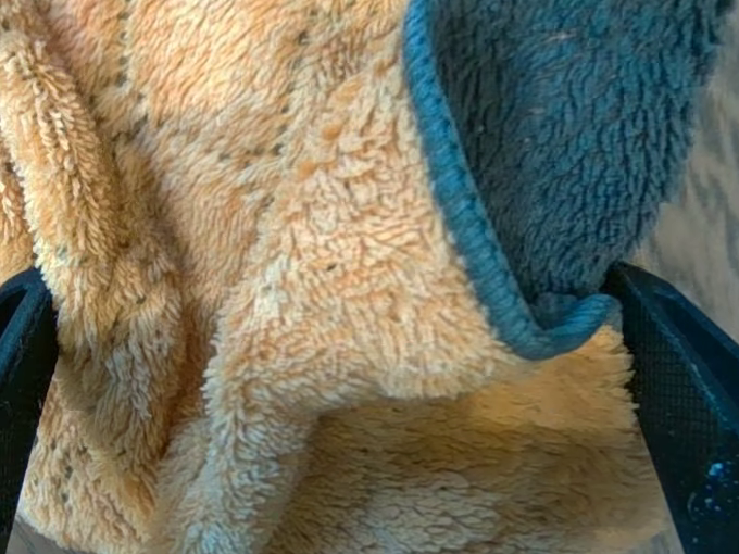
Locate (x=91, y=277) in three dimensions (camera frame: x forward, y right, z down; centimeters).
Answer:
(10.0, -4.2, 0.0)

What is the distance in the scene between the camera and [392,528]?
11.1 cm

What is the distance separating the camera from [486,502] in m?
0.11

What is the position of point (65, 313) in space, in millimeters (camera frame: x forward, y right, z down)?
(103, -47, 6)

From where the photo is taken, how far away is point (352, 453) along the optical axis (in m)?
0.11

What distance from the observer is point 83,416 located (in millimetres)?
108

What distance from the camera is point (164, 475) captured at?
111 millimetres

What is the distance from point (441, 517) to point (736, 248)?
7.6cm

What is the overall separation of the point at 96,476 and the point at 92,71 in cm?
6.7

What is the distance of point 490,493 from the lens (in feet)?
0.36

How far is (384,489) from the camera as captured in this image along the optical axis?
11.1 centimetres

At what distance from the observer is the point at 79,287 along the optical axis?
0.331 feet

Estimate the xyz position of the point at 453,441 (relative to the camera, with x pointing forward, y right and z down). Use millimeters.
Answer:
(111, 13, 26)

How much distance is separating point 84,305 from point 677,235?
0.347 ft

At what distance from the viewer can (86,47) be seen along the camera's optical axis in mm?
105
